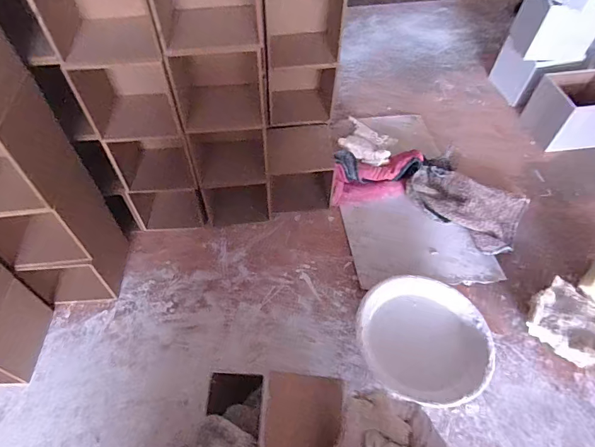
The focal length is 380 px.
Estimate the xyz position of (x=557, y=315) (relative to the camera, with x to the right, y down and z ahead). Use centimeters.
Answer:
(36.6, 13.0, 55.9)

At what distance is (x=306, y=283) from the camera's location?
0.616 meters

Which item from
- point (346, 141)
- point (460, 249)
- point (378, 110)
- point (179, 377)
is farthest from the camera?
point (378, 110)

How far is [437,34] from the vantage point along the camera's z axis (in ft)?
3.495

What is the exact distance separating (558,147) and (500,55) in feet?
0.860

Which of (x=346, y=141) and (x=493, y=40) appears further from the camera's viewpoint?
(x=493, y=40)

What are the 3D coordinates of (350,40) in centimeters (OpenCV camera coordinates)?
(14.2, -49.8, 104.0)

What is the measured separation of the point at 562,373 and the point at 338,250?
352 millimetres

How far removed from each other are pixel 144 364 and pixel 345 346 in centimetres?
29.3

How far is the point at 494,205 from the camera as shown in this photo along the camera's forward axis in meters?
0.702

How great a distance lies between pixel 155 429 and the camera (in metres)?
0.487

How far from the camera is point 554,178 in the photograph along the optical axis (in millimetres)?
775

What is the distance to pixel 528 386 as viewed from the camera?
53.0 cm

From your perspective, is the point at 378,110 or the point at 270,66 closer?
the point at 270,66

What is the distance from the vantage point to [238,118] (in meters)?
0.589

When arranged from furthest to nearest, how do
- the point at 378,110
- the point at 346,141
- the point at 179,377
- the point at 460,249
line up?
the point at 378,110, the point at 346,141, the point at 460,249, the point at 179,377

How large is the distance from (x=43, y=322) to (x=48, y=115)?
31.8cm

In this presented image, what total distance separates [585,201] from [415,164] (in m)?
0.327

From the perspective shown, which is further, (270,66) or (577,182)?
(577,182)

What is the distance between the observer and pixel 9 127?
1.201 ft

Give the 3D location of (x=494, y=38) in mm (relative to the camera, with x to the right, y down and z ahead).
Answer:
(522, -493, 1043)

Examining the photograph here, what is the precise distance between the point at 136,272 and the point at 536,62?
890mm

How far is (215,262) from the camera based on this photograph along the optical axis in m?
0.636
